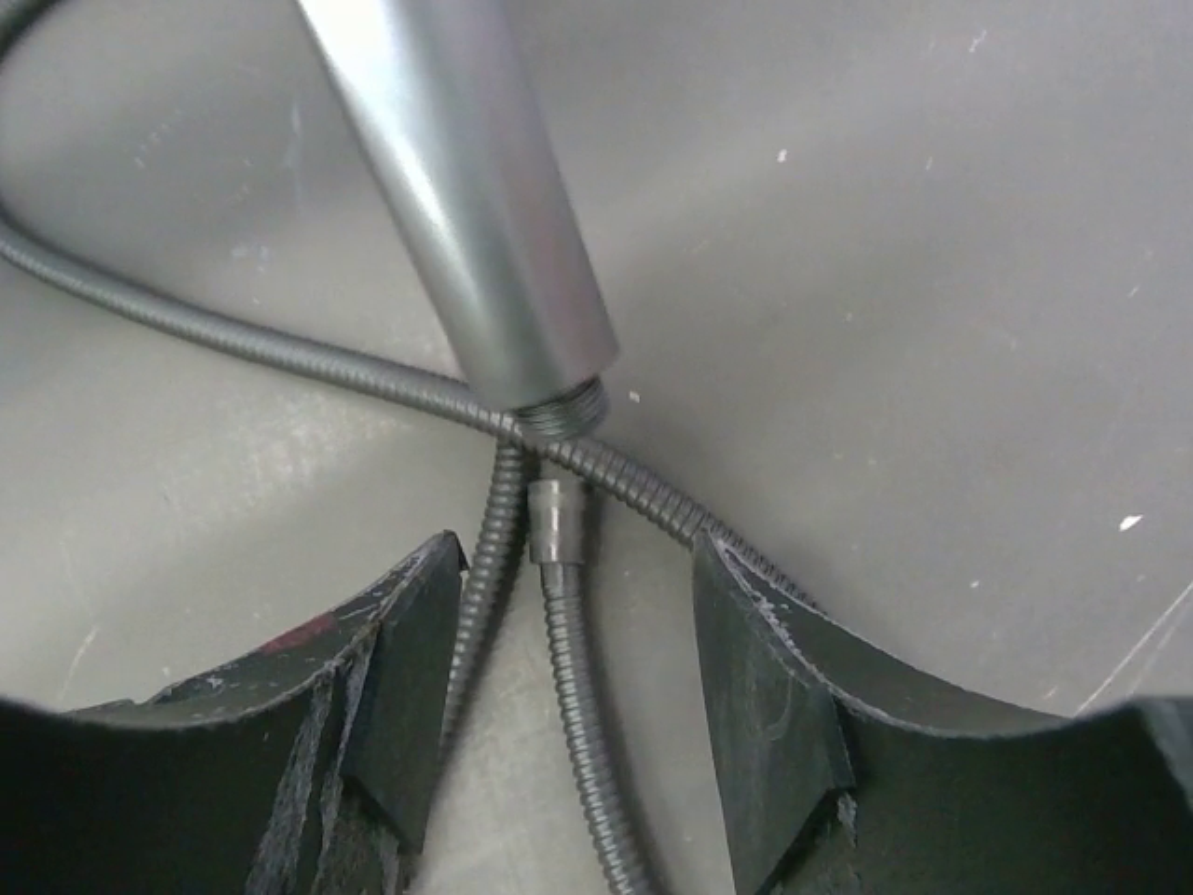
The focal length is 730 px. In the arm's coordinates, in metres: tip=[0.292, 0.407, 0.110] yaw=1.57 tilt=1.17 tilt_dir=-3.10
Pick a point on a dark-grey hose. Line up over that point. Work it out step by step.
Dark-grey hose: pixel (610, 828)
Where the gripper would land: (607, 596)
Error right in the picture ≈ 0.000 m
Error up in the picture ≈ -0.069 m
Picture right, in the arm's axes = (cos(yaw), sin(yaw)) = (cos(1.57), sin(1.57)) = (0.001, 1.000)
Picture up, in the arm's axes = (-sin(yaw), cos(yaw)) = (-1.000, 0.001)
Move = error right × picture right + error up × picture up = 0.000 × (0.001, 1.000) + (-0.069) × (-1.000, 0.001) = (0.069, 0.000) m
Target = tip + move = (0.292, 0.407) + (0.069, 0.000) = (0.361, 0.407) m
Length of the move = √(0.069² + 0.000²) = 0.069 m
Lined up before the move (within 0.02 m)? 0.069 ≥ 0.02, so no
